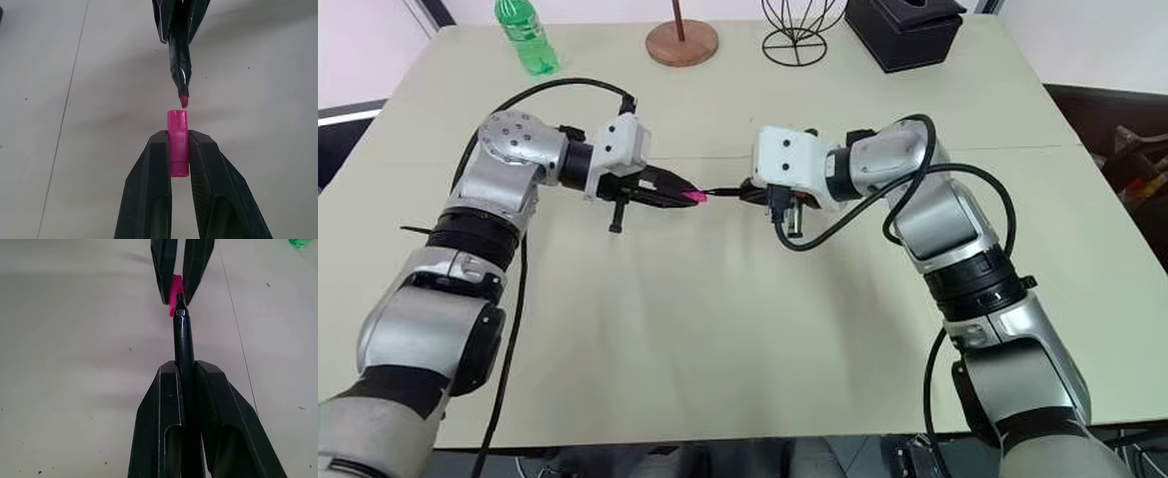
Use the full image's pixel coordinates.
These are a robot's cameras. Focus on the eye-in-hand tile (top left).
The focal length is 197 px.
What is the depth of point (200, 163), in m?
0.070
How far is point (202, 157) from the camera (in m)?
0.071
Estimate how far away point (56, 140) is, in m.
0.214
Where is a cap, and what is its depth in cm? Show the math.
Position in the image: (178, 142)
Opposite edges: (177, 110), (179, 177)
Size in the image = sqrt((179 - 177)^2 + (177 - 110)^2) = 67 px
Physical size ≈ 3.3 cm
Depth = focal length * physical size / size in the image = 197 * 3.3 / 67 = 9.7 cm
